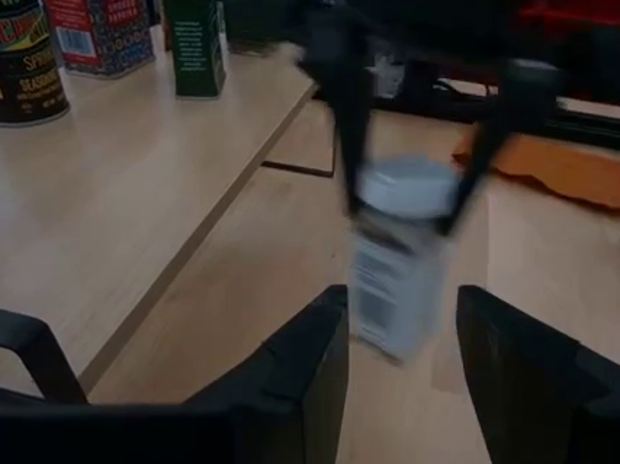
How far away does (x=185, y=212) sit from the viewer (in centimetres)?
24.7

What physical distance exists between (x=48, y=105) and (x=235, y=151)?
0.124 metres

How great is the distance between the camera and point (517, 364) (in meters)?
0.071

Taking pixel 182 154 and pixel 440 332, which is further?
pixel 440 332

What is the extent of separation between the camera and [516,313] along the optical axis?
0.085 m

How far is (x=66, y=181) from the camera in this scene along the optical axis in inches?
10.45

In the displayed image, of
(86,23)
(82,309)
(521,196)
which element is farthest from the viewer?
(521,196)

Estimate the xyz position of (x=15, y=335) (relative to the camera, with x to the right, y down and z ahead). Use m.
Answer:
(-0.083, 0.029, 0.142)

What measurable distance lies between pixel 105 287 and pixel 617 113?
0.844m

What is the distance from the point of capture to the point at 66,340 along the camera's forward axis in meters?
0.182

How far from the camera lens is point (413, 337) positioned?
0.256 meters

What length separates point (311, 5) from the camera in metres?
0.211

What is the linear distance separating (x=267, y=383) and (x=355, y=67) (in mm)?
171

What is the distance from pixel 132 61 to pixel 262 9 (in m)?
0.234

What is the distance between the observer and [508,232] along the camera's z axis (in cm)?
48.0

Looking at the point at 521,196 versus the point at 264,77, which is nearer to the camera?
the point at 264,77

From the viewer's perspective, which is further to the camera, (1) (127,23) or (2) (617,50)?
(1) (127,23)

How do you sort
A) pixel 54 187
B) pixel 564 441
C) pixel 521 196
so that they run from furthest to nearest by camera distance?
pixel 521 196
pixel 54 187
pixel 564 441

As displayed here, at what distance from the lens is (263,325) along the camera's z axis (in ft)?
1.245

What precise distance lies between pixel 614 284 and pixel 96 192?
439 millimetres

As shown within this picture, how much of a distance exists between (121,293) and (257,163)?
0.130 metres

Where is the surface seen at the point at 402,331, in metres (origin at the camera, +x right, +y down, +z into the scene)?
(0.051, 0.054, 0.252)

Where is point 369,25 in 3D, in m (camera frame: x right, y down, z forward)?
(0.026, -0.088, 0.197)
